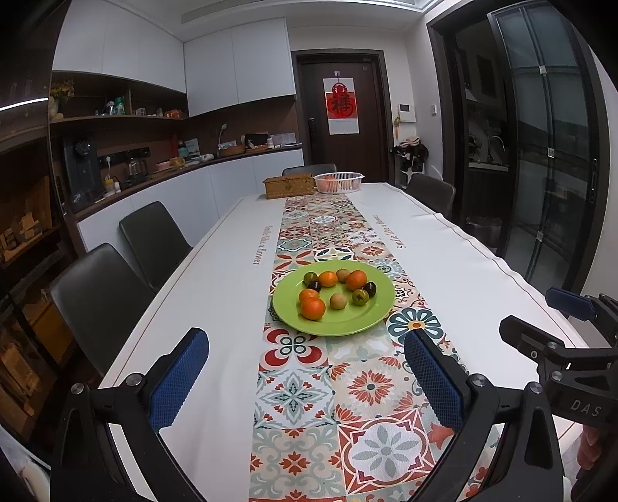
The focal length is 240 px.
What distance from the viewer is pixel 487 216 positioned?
1943 millimetres

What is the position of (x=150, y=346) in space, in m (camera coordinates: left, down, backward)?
(0.292, 0.158, -0.354)

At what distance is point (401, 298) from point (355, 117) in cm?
247.7

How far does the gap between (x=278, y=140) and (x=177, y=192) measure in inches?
46.14

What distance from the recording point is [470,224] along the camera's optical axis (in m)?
1.881

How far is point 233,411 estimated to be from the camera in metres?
0.250

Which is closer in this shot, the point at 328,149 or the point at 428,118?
the point at 428,118

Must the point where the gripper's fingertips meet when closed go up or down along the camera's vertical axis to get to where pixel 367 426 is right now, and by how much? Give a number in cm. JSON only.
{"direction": "down", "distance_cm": 15.3}

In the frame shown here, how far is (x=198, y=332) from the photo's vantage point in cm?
10.4

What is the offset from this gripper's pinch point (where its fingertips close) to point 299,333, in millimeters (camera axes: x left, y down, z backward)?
(10, 79, -238)

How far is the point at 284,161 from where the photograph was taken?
2.021 m

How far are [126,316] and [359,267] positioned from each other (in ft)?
2.725

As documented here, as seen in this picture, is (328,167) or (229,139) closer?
(328,167)

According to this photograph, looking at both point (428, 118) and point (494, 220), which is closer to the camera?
point (428, 118)

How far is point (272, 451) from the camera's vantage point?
0.201m

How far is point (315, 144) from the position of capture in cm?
236.7

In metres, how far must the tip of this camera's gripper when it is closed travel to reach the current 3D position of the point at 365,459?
0.192

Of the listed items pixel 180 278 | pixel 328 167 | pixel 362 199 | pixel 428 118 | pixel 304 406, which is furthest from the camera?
pixel 428 118

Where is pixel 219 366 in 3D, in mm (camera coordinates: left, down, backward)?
(132, 157, -319)

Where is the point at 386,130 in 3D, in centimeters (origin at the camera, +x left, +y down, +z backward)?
(-86.2, -142.9, -218.4)

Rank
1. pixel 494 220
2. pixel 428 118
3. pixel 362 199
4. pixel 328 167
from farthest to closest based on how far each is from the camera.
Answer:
pixel 494 220 → pixel 428 118 → pixel 328 167 → pixel 362 199

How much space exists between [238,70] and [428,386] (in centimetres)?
239.4

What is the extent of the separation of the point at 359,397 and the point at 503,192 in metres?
2.707

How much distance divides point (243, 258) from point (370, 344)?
42.1cm

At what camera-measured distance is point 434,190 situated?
849mm

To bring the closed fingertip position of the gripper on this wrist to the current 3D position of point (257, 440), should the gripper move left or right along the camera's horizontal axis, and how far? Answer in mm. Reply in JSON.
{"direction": "left", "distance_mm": 57}

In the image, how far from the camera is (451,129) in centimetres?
153.3
